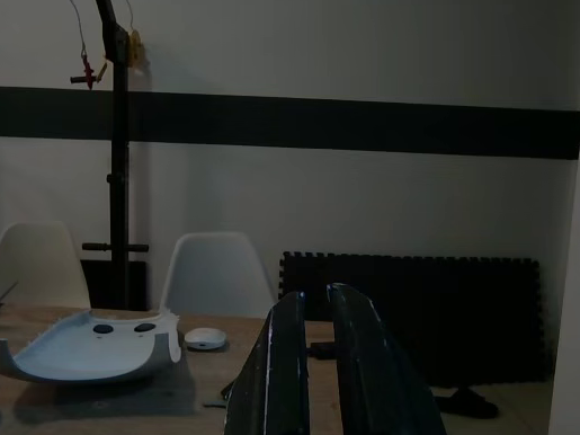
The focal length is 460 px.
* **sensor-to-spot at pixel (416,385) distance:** 7.5 centimeters
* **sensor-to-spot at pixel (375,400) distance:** 7.0 centimeters
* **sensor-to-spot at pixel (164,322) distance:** 74.7 centimeters
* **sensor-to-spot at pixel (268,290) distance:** 139.8 centimeters
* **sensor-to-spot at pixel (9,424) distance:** 48.9 centimeters
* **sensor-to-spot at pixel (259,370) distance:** 7.8 centimeters
